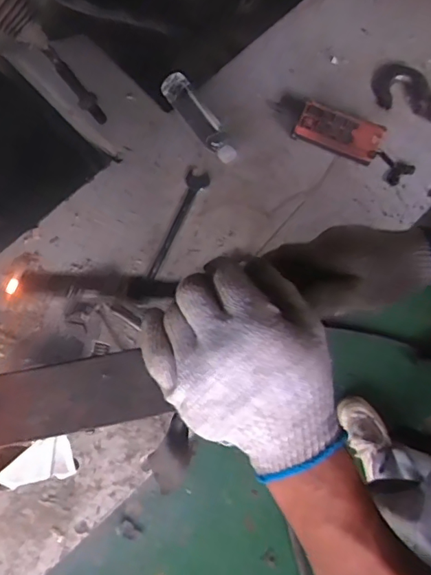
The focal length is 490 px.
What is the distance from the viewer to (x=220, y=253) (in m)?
0.951

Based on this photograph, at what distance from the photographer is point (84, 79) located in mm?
964

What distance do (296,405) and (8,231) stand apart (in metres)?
1.288

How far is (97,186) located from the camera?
3.208 feet

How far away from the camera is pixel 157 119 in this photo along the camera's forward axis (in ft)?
3.350

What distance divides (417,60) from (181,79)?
0.493 m

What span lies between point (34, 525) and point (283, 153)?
831 mm

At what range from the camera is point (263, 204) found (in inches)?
38.35

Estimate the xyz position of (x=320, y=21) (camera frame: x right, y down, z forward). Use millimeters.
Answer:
(222, -566, 1048)

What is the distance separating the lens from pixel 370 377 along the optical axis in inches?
59.40

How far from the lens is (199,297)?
1.050 feet

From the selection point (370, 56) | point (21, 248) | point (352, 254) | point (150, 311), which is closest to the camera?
point (150, 311)

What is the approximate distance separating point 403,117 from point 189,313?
0.865 metres

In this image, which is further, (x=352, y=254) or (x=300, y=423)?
(x=352, y=254)

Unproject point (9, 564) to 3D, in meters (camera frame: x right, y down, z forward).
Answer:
(-0.348, 0.466, 0.812)

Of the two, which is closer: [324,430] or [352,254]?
[324,430]

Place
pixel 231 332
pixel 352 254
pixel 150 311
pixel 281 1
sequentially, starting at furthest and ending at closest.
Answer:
pixel 281 1
pixel 352 254
pixel 150 311
pixel 231 332

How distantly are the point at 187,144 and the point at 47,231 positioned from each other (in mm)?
335

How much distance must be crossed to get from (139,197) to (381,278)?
2.114 feet

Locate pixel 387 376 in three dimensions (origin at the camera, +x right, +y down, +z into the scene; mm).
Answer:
(507, 262, 1501)

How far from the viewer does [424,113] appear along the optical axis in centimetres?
101.2

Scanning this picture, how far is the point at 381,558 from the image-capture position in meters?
0.306

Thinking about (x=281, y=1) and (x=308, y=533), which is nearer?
(x=308, y=533)
